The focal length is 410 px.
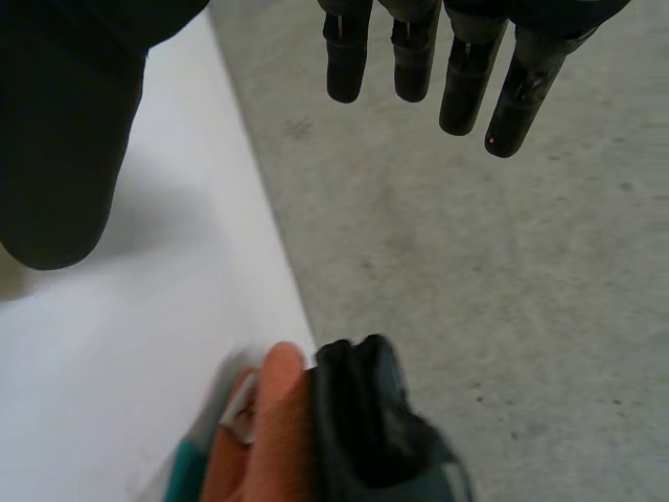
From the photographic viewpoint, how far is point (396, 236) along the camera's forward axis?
1.834 ft

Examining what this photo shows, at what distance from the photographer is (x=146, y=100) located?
1.038 ft

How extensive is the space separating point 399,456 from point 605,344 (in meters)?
0.49

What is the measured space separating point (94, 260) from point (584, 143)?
1.765 ft

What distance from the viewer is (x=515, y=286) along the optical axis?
0.55 m

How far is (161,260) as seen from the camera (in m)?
0.28

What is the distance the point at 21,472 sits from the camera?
0.16 meters

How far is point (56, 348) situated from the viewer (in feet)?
0.61

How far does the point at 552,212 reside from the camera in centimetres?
52.3

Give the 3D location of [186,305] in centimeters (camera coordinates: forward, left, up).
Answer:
(29.7, 10.4, -4.2)

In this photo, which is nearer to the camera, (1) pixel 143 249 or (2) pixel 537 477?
(1) pixel 143 249

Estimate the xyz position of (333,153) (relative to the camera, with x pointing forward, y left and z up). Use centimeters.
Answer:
(54.9, -0.4, 12.6)

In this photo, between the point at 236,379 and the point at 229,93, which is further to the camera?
the point at 229,93

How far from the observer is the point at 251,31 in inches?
20.97

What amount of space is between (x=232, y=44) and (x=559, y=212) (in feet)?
1.56

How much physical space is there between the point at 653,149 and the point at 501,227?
196 mm

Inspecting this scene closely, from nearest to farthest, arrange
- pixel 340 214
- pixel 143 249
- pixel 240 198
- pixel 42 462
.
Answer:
pixel 42 462 → pixel 143 249 → pixel 240 198 → pixel 340 214

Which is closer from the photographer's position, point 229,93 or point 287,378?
point 287,378

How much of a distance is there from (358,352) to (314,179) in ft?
1.11

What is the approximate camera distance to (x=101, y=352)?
0.21 m

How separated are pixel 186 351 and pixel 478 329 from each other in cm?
41.8

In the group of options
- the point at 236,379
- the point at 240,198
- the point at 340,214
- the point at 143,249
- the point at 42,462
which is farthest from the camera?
the point at 340,214

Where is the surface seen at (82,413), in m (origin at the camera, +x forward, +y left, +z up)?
(0.190, 0.116, -0.077)
